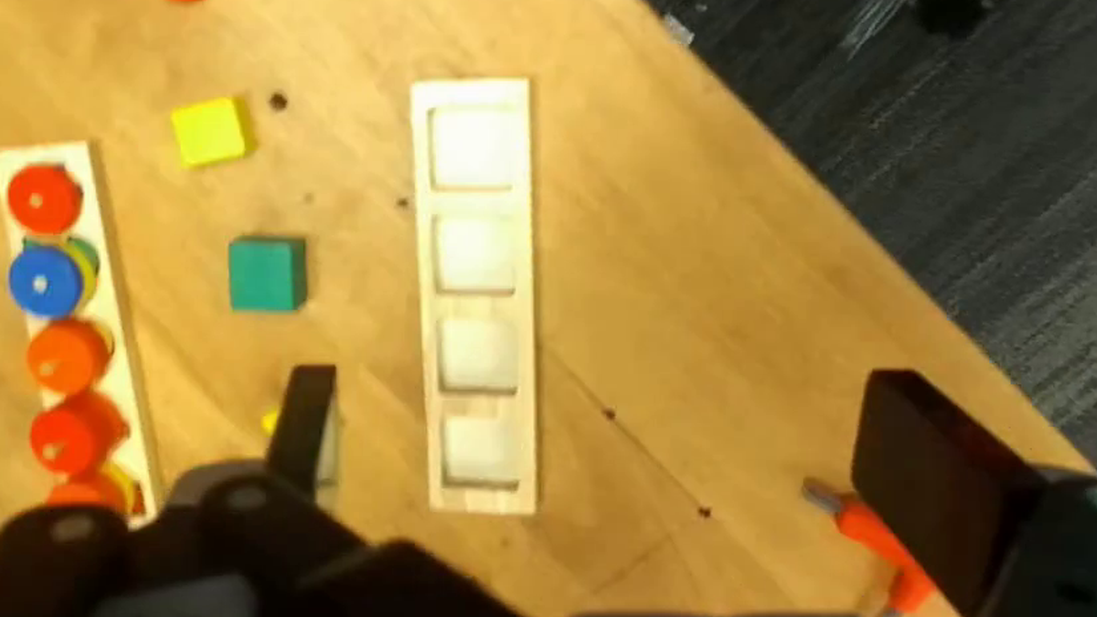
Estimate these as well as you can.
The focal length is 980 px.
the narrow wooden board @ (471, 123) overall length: 209 mm
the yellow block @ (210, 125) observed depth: 463 mm
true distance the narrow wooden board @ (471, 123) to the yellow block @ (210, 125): 124 mm
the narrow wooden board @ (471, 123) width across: 54 mm
